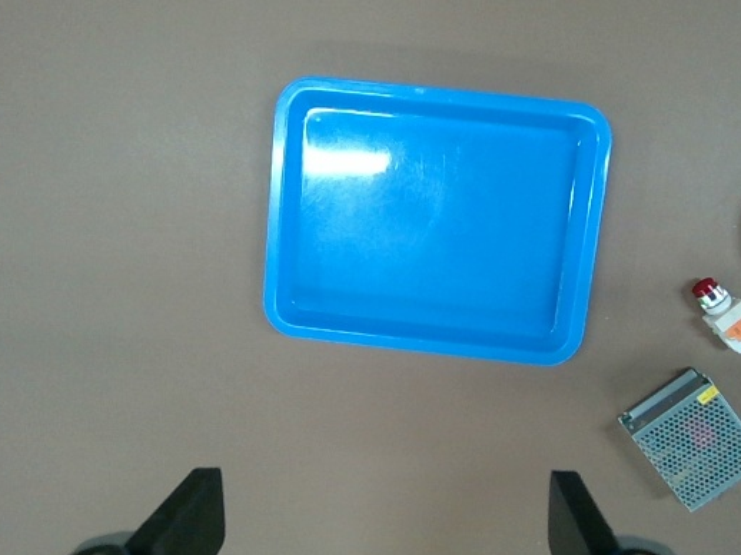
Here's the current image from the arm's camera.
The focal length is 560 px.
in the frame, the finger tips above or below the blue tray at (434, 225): Below.
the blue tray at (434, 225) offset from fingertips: 0.024 m right, then 0.095 m up, then 0.434 m forward.
